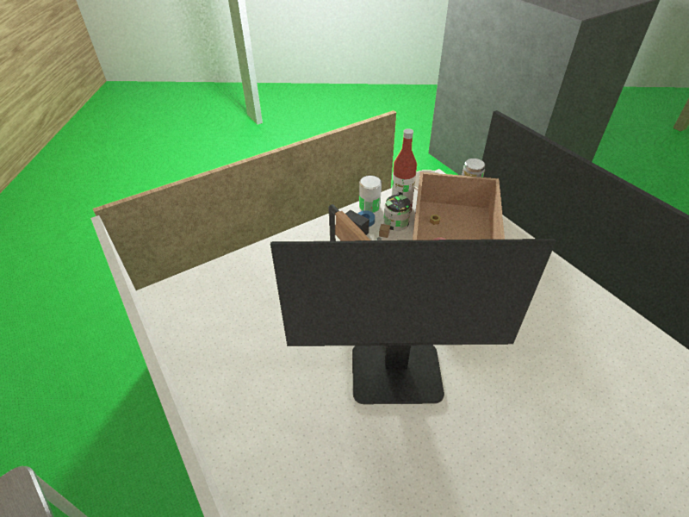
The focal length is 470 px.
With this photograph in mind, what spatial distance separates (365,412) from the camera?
3.614ft

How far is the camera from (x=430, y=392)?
112.5 cm

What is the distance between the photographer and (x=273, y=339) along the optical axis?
1251 mm

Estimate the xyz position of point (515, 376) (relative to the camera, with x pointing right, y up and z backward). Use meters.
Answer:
(0.426, -0.293, -1.166)

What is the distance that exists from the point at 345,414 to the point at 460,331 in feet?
1.084

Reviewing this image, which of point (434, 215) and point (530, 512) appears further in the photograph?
point (434, 215)

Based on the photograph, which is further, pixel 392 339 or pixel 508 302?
pixel 392 339

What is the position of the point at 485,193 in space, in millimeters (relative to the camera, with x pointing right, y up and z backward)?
(480, 222, -1595)

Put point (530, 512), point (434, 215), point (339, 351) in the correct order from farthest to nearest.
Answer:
1. point (434, 215)
2. point (339, 351)
3. point (530, 512)

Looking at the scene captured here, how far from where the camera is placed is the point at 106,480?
1.648m

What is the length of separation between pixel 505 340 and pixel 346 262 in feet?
1.459

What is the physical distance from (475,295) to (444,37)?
2.108 metres

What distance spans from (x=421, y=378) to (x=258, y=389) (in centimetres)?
40.1

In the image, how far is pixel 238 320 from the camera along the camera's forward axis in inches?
51.17

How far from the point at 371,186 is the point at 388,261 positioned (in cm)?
70.5

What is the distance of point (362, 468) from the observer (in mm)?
1010

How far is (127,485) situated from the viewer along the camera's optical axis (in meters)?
1.635

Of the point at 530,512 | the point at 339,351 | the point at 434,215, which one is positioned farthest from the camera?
the point at 434,215

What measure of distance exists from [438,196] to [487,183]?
0.167 metres

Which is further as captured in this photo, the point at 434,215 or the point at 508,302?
the point at 434,215

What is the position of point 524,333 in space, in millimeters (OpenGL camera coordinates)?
(484, -202, -1257)

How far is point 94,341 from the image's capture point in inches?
81.51

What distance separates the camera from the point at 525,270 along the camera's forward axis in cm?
90.8
